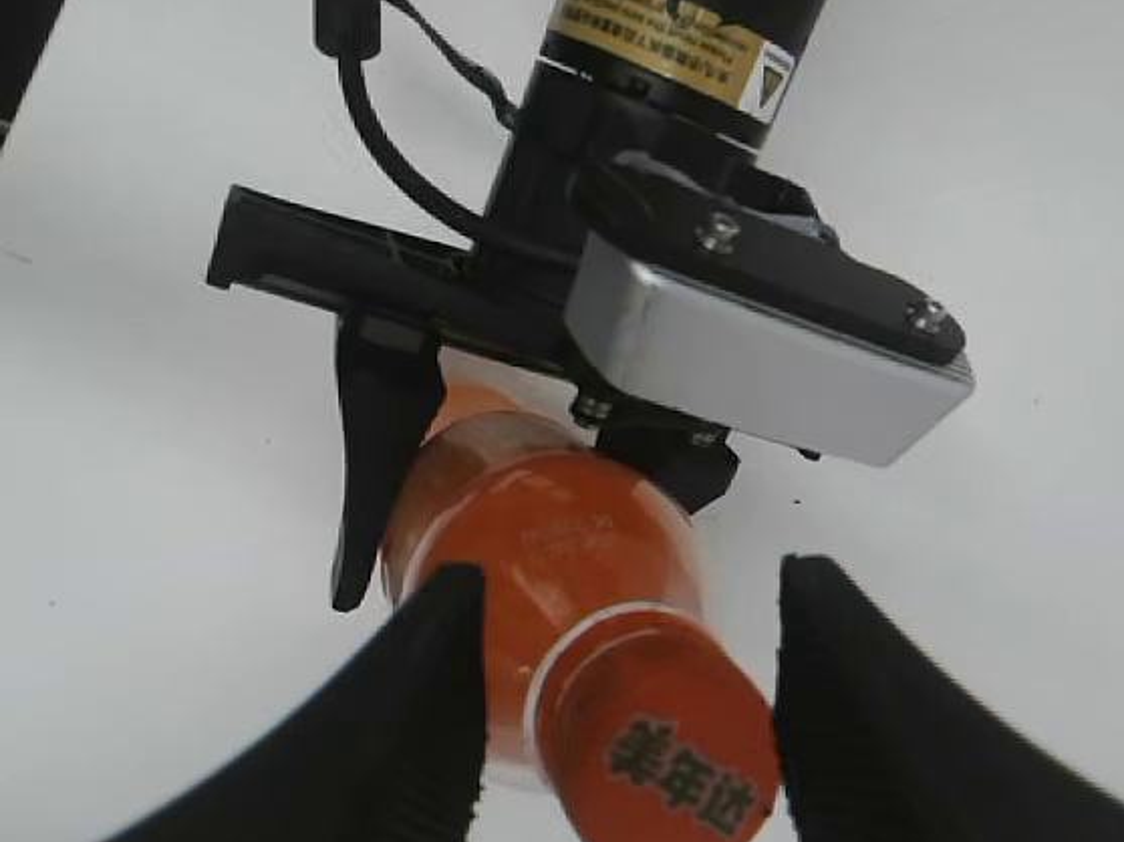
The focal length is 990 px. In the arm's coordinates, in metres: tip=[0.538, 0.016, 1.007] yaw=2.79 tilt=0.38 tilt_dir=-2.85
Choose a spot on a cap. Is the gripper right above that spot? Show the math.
Cap: at (677, 776)
Going straight down, the gripper lands at: (610, 599)
Gap right in the image ~ 0.004 m
Gap up in the image ~ -0.017 m
Image right, in the arm's axes = (cos(yaw), sin(yaw)) = (cos(2.79), sin(2.79)) = (-0.939, 0.344)
Image up, in the arm's axes = (-sin(yaw), cos(yaw)) = (-0.344, -0.939)
Move = gap right * image right + gap up * image up = 0.004 * (-0.939, 0.344) + (-0.017) * (-0.344, -0.939) = (0.002, 0.017) m
Target = tip + move = (0.538, 0.016) + (0.002, 0.017) = (0.540, 0.033) m
Length of the move = sqrt(0.002**2 + 0.017**2) = 0.017 m
Lined up (within 0.02 m)? 0.017 < 0.02, so yes
